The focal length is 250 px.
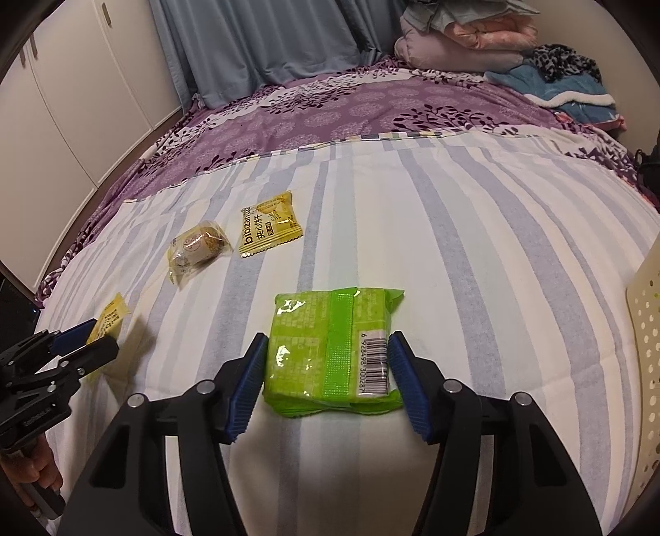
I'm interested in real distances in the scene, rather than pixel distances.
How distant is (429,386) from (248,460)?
103mm

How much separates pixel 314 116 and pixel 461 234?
597 millimetres

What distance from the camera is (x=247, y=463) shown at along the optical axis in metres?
0.10

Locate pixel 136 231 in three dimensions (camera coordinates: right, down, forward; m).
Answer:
(-0.324, -0.068, 0.334)

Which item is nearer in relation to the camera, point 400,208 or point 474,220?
point 474,220

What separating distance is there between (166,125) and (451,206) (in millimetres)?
1340

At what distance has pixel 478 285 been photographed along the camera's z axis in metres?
0.14

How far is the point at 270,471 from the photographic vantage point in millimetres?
98

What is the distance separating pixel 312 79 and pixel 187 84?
2.248 ft

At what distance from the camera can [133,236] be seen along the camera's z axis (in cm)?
32.7

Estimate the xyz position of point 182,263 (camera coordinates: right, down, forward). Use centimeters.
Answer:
(-13.1, -0.8, 20.1)

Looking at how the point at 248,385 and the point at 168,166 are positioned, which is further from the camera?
the point at 168,166

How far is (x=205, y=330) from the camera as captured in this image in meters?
0.16

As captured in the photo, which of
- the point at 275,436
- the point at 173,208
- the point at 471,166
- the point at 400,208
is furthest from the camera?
the point at 173,208

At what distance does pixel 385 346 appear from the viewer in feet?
0.36

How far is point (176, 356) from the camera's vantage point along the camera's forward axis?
154mm

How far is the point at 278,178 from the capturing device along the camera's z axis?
11.56 inches

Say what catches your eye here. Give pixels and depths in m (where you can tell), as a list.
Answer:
- green snack pack (330, 351): 0.112 m
- packet (109, 320)
